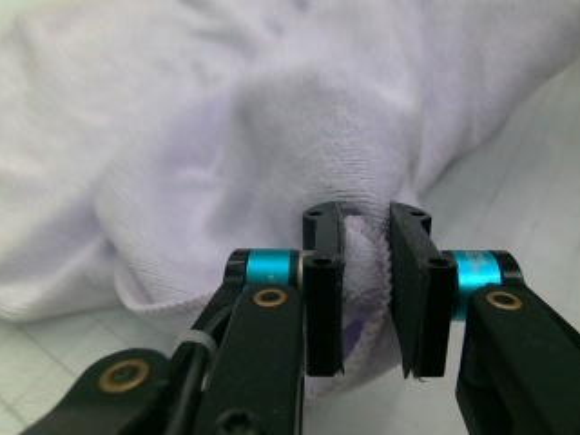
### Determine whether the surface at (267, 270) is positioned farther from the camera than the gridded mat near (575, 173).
No.

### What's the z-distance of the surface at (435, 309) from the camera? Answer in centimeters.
7.7 cm.

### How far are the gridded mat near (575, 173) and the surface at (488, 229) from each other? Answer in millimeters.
75 mm.

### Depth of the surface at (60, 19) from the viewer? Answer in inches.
11.7 in.

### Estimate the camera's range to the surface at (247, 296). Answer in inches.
2.8 in.

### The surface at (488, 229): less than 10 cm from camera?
No.

